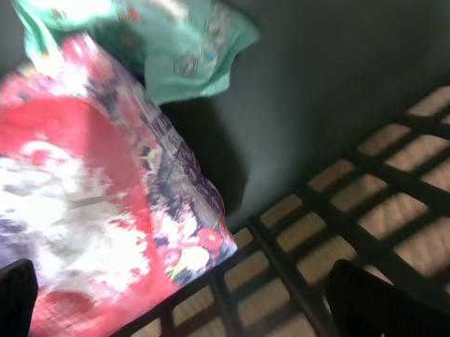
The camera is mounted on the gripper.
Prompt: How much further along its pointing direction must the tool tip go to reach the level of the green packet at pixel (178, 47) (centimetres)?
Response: For the fingertips to be even with the green packet at pixel (178, 47), the arm must advance 9 cm.

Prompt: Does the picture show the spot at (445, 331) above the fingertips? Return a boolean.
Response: False.

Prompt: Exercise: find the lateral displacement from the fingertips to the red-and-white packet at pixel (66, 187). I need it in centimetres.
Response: The left-right offset of the red-and-white packet at pixel (66, 187) with respect to the end effector is 5 cm to the left.

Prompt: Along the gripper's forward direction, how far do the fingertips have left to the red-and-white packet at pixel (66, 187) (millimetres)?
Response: The gripper's remaining advance to be level with the red-and-white packet at pixel (66, 187) is 46 mm.

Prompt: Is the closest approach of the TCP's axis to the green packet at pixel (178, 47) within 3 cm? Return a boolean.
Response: false

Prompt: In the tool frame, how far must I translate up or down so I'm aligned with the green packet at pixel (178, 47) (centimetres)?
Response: The gripper's vertical error to the green packet at pixel (178, 47), expressed in its own frame, is 6 cm up.

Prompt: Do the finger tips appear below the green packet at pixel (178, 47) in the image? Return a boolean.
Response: True.

